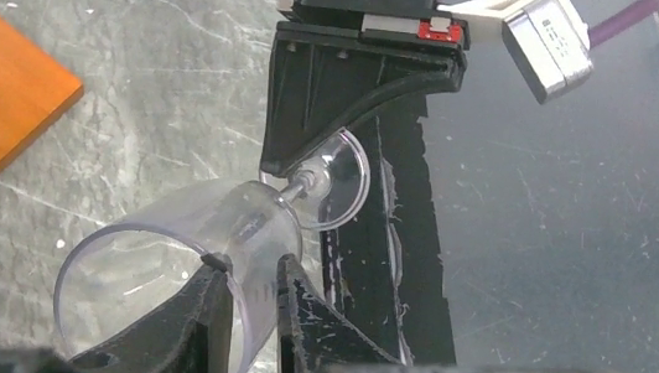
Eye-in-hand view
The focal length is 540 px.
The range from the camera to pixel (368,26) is 0.28 meters.
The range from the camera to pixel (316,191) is 0.33 meters.
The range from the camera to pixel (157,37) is 0.50 meters.
